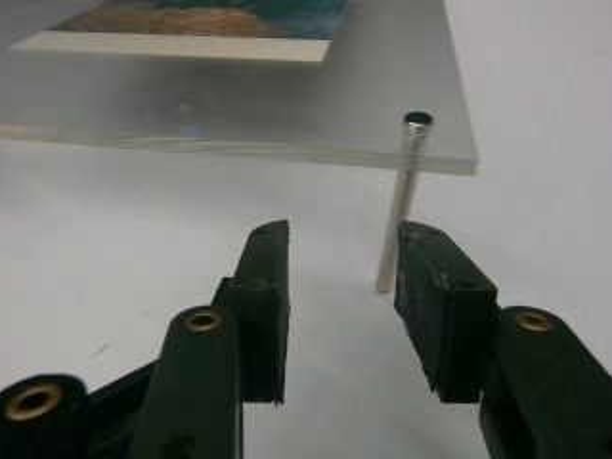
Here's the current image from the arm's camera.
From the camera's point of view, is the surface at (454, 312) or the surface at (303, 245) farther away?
When the surface at (303, 245) and the surface at (454, 312) are compared by camera distance, the farther is the surface at (303, 245).

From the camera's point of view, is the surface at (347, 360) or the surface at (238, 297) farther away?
When the surface at (238, 297) and the surface at (347, 360) are compared by camera distance, the farther is the surface at (347, 360).

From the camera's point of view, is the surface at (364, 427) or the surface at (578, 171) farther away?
When the surface at (578, 171) and the surface at (364, 427) are compared by camera distance, the farther is the surface at (578, 171).

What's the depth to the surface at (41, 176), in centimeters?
The range from the camera to the surface at (41, 176) is 21.0 cm.

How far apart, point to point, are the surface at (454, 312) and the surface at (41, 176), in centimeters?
The segment joining the surface at (454, 312) and the surface at (41, 176) has a length of 21.6 cm.

